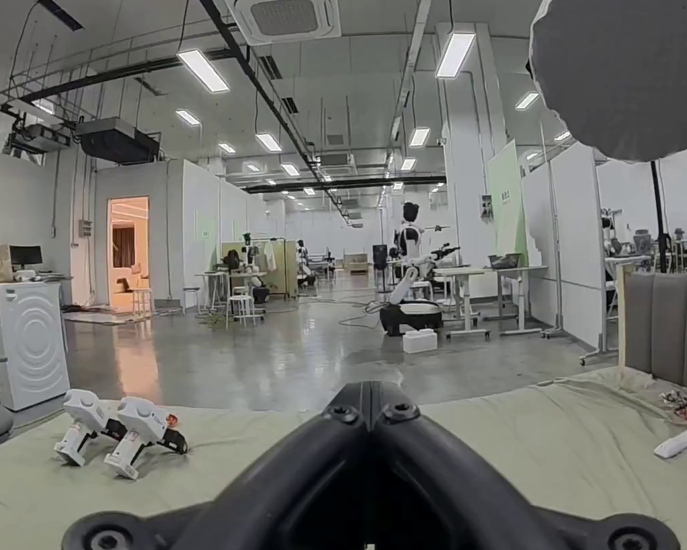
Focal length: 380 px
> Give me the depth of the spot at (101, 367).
Roughly 10.7ft.
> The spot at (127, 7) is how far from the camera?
Roughly 14.7ft.
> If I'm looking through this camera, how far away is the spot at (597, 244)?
Roughly 8.3ft.
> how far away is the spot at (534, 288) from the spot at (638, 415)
Roughly 12.0ft.
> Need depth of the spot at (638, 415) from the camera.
Roughly 2.6ft.
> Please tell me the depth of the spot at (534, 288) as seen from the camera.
Roughly 13.5ft.
